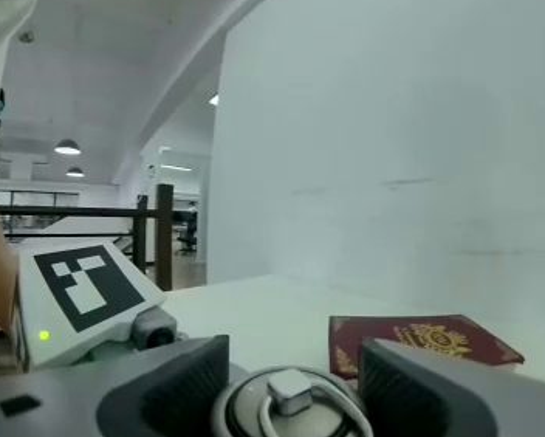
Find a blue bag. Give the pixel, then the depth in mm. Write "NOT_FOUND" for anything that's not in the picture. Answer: NOT_FOUND
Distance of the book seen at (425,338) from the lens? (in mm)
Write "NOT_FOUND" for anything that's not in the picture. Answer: 243 millimeters
